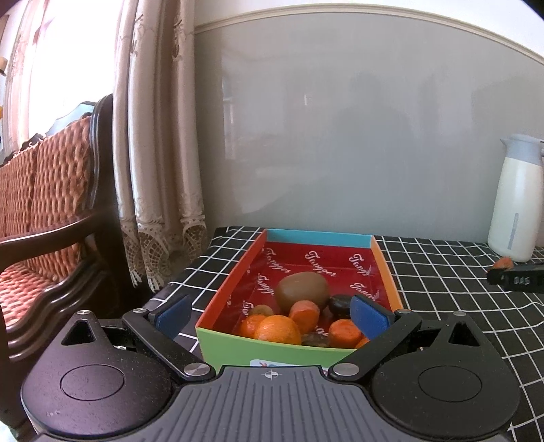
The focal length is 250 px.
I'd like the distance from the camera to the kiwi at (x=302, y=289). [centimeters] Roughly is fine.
about 26 centimeters
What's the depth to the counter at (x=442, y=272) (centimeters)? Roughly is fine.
about 34 centimeters
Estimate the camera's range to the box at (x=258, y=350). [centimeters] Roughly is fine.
about 16 centimeters
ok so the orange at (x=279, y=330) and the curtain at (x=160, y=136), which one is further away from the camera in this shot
the curtain
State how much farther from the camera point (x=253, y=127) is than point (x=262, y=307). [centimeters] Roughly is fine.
about 28 centimeters
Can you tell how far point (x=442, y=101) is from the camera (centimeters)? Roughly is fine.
about 40 centimeters
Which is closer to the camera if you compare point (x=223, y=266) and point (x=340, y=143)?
point (x=223, y=266)
